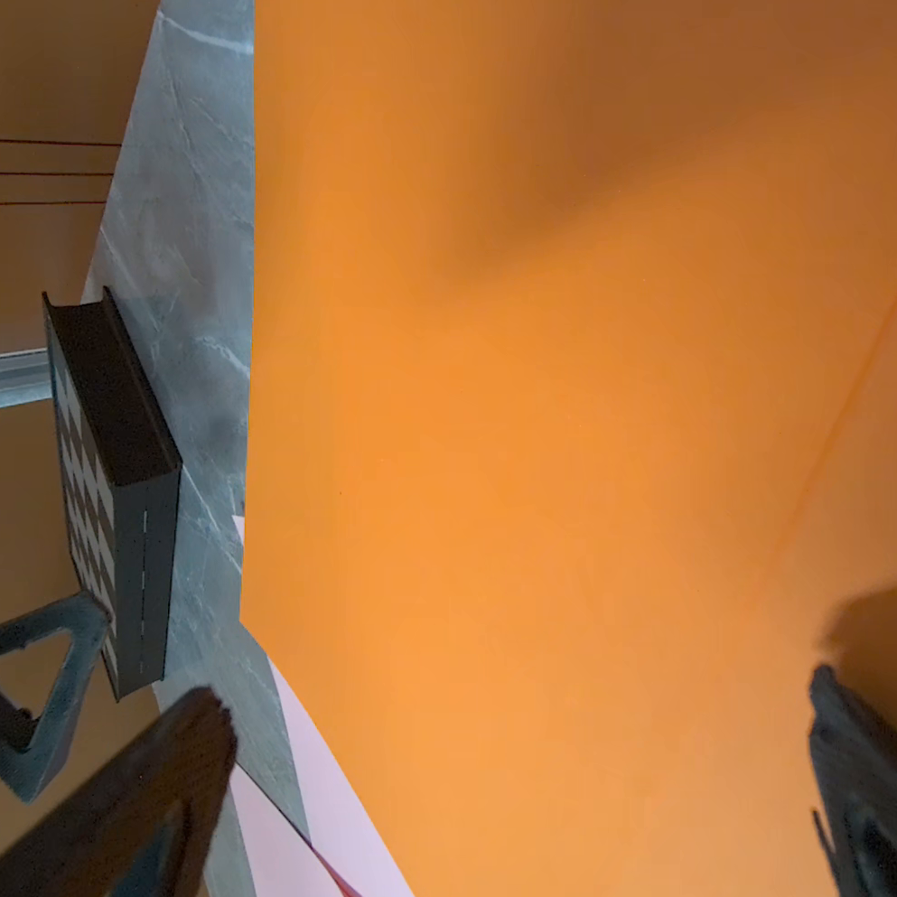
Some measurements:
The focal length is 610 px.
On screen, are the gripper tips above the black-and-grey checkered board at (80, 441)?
No.
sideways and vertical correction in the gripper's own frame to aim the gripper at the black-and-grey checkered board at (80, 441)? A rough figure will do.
Move the gripper 12 inches left and 5 inches down.
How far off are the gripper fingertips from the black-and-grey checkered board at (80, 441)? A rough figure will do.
Around 17 inches, I'd say.
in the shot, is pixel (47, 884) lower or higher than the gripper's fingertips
Pixel (47, 884) is lower in the shot.
